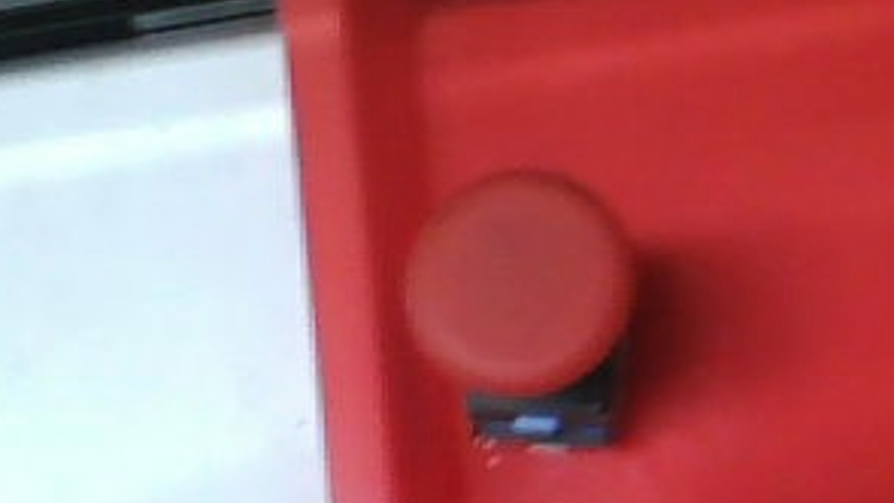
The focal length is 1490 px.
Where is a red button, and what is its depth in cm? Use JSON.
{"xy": [522, 262], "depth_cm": 24.9}
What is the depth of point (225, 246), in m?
0.334
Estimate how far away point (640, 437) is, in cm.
31.7
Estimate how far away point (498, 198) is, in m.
0.251
